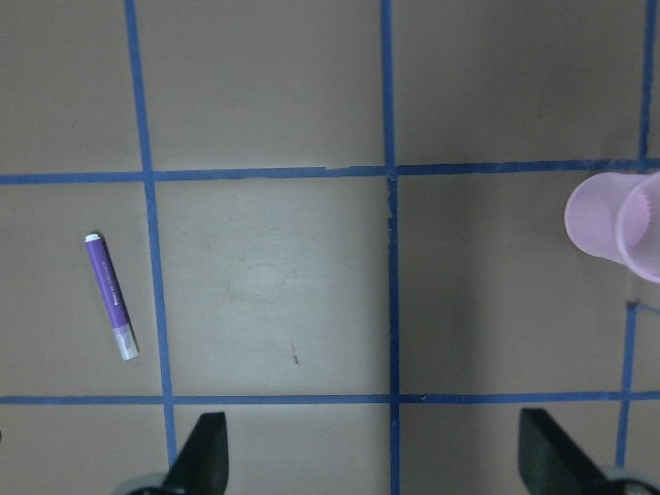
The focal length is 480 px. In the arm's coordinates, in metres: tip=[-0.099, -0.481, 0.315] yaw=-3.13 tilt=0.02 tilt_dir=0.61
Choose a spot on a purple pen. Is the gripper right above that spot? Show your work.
Purple pen: at (97, 250)
Going straight down, the gripper lands at: (352, 266)
Gap right in the image ~ -0.257 m
Gap up in the image ~ 0.023 m
Image right, in the arm's axes = (cos(yaw), sin(yaw)) = (cos(-3.13), sin(-3.13)) = (-1.000, -0.012)
Image up, in the arm's axes = (-sin(yaw), cos(yaw)) = (0.012, -1.000)
Move = gap right * image right + gap up * image up = -0.257 * (-1.000, -0.012) + 0.023 * (0.012, -1.000) = (0.257, -0.020) m
Goal = tip + move = (-0.099, -0.481) + (0.257, -0.020) = (0.158, -0.501) m
Length of the move = sqrt(0.257**2 + (-0.020)**2) = 0.258 m
Lined up (within 0.02 m)? 0.258 >= 0.02, so no
